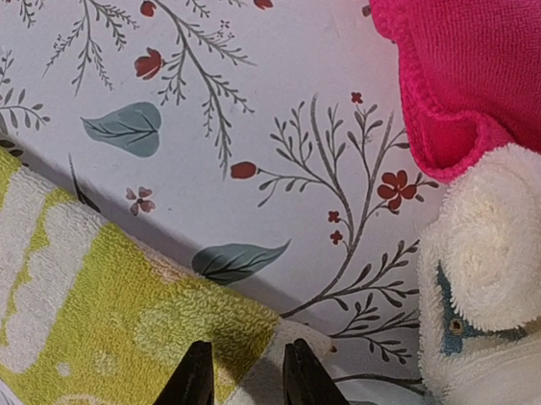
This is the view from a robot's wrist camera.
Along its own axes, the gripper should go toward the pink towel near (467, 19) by 5.5 cm right and 9.9 cm up.
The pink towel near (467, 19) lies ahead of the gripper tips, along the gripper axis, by 1.1 cm.
